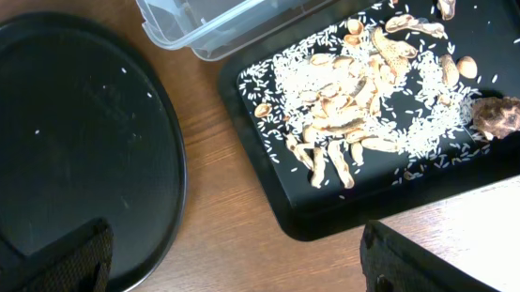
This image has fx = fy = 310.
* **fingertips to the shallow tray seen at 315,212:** 24.3 centimeters.
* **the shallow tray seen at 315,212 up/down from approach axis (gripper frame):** Down by 14.4 centimeters.
